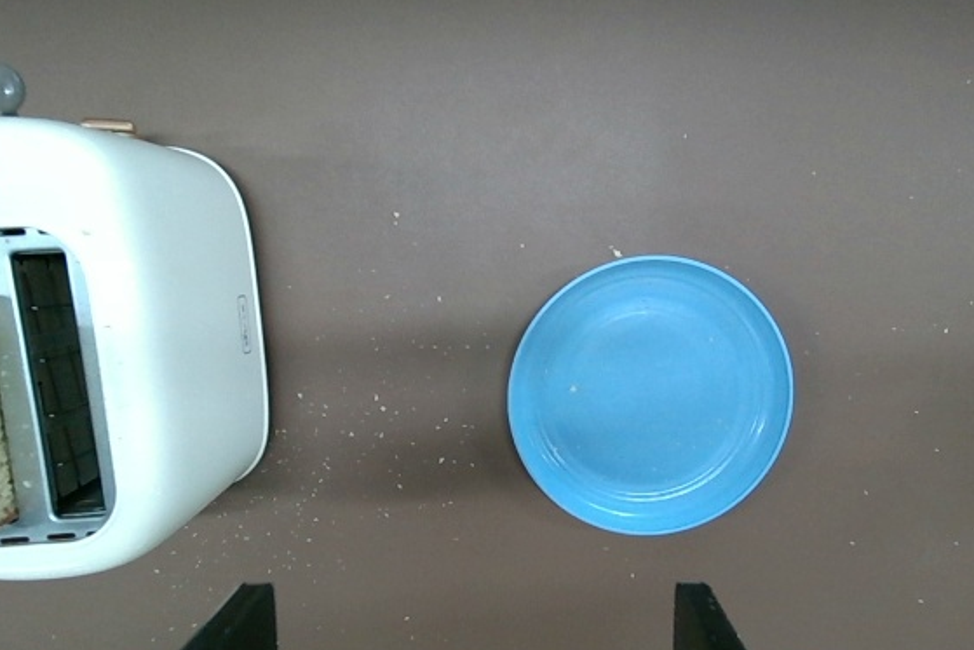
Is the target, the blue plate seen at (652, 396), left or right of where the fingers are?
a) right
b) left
a
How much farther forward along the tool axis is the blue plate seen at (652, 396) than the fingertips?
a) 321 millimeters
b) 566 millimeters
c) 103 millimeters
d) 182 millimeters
a
